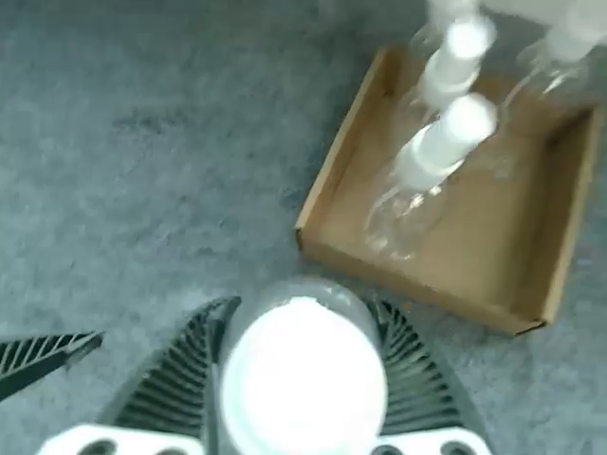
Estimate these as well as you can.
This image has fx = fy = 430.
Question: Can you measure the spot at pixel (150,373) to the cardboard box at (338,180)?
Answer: 23.0 centimeters

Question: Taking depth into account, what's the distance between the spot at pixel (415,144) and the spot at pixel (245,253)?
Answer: 16.0 centimeters

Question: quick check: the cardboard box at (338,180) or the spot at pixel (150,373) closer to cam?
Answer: the spot at pixel (150,373)

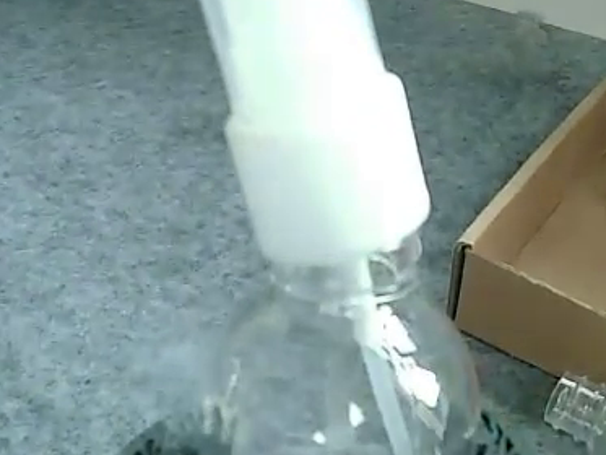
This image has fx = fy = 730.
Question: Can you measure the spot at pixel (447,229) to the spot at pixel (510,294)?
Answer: 8.0 centimeters

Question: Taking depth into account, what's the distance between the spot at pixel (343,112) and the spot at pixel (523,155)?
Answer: 28.9 centimeters

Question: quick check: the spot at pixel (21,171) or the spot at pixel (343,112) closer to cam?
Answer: the spot at pixel (343,112)

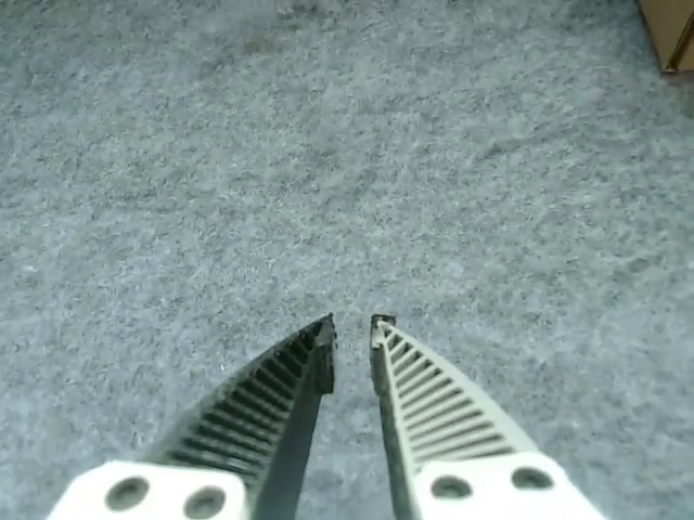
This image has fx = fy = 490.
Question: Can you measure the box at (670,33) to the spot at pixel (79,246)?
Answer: 23.7 centimeters

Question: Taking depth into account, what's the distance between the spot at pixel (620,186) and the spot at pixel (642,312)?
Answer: 4.3 centimeters

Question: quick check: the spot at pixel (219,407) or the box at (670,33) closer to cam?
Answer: the spot at pixel (219,407)

